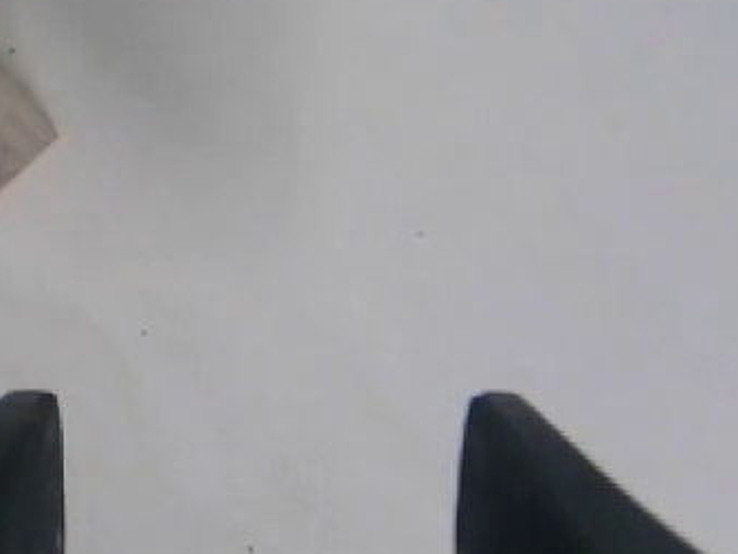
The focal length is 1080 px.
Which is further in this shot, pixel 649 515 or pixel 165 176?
pixel 165 176

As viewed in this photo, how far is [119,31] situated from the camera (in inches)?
5.82

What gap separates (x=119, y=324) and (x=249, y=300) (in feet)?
0.063

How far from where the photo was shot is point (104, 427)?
0.159 meters

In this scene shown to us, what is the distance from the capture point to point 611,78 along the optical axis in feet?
0.535

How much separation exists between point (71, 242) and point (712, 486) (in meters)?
0.105

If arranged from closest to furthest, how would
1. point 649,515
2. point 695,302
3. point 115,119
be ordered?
point 649,515
point 115,119
point 695,302

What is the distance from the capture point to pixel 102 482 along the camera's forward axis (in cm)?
16.1

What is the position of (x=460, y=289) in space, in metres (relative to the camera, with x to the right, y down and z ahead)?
(0.013, 0.002, 0.165)

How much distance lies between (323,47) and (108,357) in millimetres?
55

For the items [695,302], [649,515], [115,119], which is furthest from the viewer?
[695,302]

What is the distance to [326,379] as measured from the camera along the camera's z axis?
16.4 cm

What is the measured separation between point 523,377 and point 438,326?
0.016 metres

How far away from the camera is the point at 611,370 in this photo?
17.2 cm

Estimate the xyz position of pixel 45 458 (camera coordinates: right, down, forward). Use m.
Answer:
(-0.032, 0.018, 0.107)

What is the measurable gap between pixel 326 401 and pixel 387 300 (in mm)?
18

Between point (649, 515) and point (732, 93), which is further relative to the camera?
point (732, 93)

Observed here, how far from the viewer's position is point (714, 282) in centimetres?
17.2

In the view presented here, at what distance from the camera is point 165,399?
6.30 inches

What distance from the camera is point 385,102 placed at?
6.19 inches

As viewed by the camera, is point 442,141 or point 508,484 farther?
point 442,141

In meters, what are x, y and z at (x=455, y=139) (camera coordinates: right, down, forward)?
(0.013, -0.020, 0.160)
